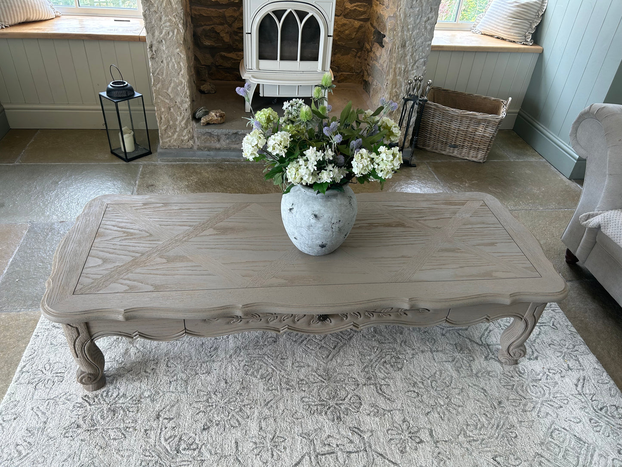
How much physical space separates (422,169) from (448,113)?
433mm

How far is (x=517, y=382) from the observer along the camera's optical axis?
5.62ft

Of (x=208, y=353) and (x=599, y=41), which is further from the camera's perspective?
(x=599, y=41)

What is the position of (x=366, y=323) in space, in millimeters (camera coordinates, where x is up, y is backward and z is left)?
(-312, -1521, -190)

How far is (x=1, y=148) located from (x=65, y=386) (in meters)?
2.21

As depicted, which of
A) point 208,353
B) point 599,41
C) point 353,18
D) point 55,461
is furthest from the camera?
point 353,18

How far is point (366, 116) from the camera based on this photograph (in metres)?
1.43

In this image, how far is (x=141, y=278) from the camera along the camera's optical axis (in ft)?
4.72

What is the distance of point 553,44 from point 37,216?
12.2 ft

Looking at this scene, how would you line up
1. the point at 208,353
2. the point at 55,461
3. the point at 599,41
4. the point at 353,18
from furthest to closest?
the point at 353,18
the point at 599,41
the point at 208,353
the point at 55,461

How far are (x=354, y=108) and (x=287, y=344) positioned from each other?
83.6 inches

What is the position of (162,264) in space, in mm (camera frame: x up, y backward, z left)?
(-105, -1505, 507)

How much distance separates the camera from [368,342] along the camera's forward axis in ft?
6.02

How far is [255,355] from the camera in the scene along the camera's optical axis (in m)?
1.75

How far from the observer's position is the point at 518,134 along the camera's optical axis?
3770 mm

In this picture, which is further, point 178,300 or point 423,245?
point 423,245

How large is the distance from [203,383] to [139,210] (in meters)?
0.72

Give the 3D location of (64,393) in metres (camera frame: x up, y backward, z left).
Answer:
(-0.57, -1.56, 0.87)

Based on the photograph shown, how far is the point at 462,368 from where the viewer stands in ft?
5.75

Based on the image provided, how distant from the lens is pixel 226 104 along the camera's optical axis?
324 cm

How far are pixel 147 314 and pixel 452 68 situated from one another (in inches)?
124

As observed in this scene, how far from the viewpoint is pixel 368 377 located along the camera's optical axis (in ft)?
5.56

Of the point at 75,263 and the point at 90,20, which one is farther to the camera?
the point at 90,20
